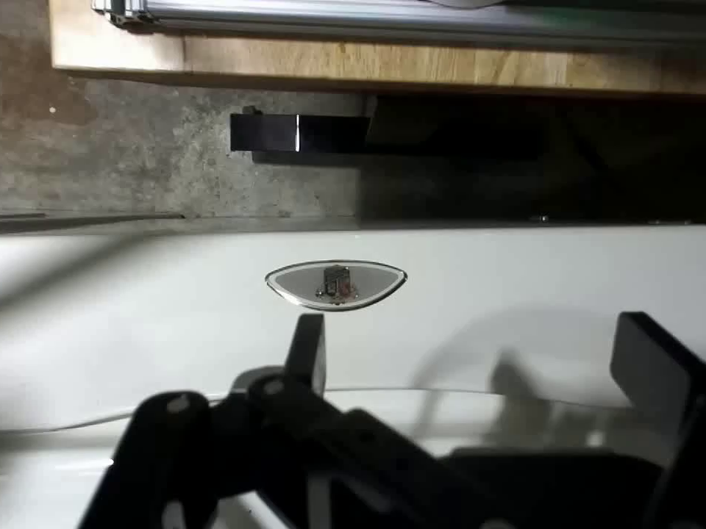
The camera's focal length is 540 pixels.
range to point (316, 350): 13.5 centimetres
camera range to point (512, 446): 33.5 centimetres
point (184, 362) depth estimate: 33.4 centimetres
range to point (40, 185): 103.0 centimetres
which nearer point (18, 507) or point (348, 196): Point (18, 507)
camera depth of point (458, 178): 104.1 centimetres
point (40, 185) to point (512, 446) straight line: 101.0 centimetres
